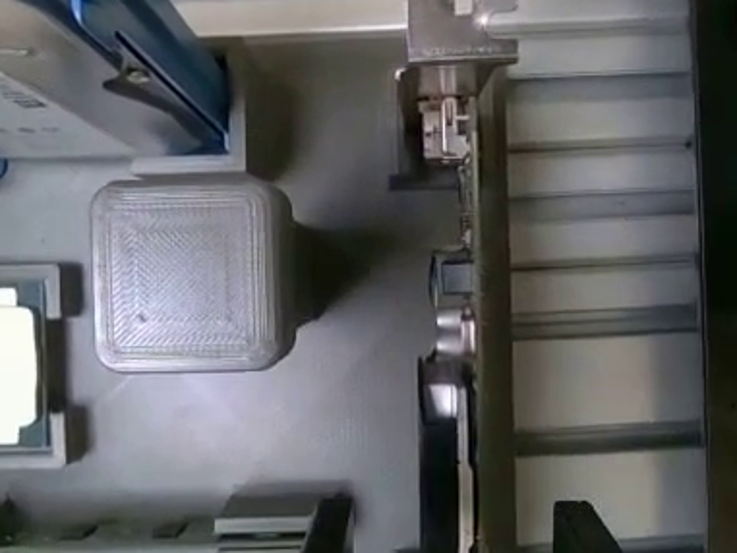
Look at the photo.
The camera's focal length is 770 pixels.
Q1. The spot at 455,93 or the spot at 668,86: which one is nearer the camera?
A1. spot at 455,93

Q2. Taking depth into account, what's the distance between the gpu seen at 463,358 and the spot at 455,93 (centimeters)?
A2. 6.0

Q3. Would you say the gpu seen at 463,358 is behind the spot at 285,405, depth-wise, from the camera's view? Answer yes or no.
A3. no

Q4. What depth would a depth sensor at the camera report for the spot at 180,184 (centimeters)?
A4. 11.5

Q5. what depth is the spot at 676,101 at
(Unit: centimeters)
A5. 25.1

Q6. what depth is the spot at 217,501 at
(Unit: centimeters)
A6. 25.3

Q7. Using depth, how far is the spot at 285,405 from the spot at 668,86 (centimeters)?
A7. 16.5

